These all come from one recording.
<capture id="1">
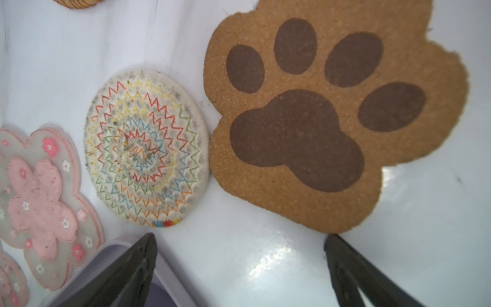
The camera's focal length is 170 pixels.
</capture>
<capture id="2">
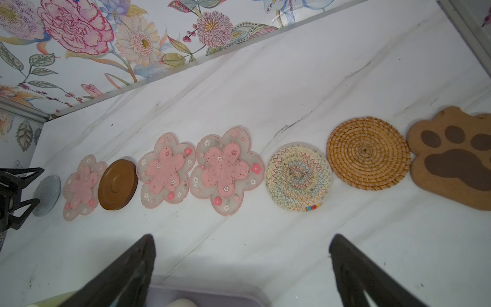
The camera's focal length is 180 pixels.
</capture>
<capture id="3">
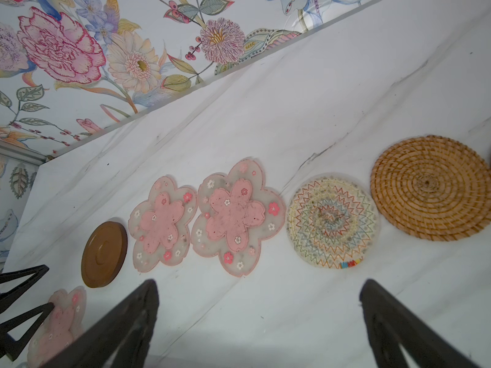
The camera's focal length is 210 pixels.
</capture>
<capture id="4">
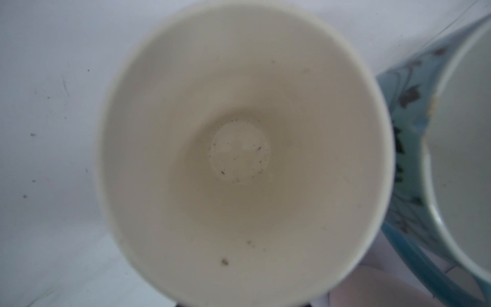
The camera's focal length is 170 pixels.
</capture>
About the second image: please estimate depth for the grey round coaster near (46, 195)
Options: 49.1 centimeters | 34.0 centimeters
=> 49.1 centimeters
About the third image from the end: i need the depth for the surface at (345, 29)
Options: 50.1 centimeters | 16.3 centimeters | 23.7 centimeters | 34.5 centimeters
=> 34.5 centimeters
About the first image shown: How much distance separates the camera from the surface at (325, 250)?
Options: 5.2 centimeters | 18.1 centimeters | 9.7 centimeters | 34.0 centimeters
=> 9.7 centimeters
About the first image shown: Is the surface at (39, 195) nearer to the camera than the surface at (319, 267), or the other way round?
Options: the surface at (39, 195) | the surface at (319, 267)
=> the surface at (319, 267)
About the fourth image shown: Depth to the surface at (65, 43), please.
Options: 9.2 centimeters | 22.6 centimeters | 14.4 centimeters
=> 14.4 centimeters
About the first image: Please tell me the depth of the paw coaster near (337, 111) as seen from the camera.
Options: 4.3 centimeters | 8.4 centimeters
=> 8.4 centimeters
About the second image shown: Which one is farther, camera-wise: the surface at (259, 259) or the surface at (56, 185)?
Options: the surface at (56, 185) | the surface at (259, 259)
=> the surface at (56, 185)
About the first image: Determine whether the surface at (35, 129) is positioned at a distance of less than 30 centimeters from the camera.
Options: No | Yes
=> Yes
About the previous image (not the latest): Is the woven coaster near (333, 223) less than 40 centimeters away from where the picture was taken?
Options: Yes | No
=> Yes
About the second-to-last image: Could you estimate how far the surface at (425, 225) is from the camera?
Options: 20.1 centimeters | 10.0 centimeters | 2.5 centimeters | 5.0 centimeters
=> 20.1 centimeters
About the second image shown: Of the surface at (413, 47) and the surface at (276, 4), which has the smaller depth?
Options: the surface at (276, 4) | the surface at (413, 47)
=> the surface at (413, 47)
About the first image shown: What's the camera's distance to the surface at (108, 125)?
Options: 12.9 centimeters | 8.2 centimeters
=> 12.9 centimeters
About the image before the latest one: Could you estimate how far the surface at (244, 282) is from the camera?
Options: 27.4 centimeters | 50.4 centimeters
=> 27.4 centimeters
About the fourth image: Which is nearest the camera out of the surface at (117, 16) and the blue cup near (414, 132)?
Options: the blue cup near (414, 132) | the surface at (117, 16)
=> the blue cup near (414, 132)
